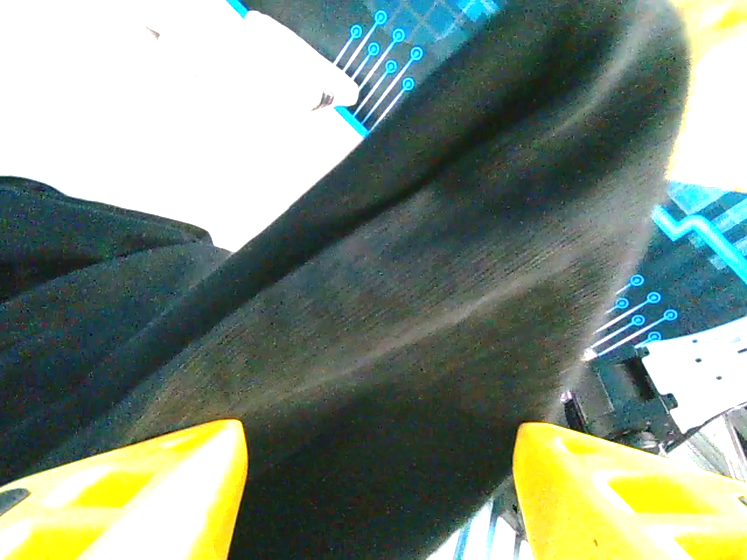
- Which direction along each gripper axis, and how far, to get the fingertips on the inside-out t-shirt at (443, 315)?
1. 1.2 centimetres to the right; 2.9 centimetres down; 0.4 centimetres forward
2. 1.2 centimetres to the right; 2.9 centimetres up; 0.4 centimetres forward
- 2
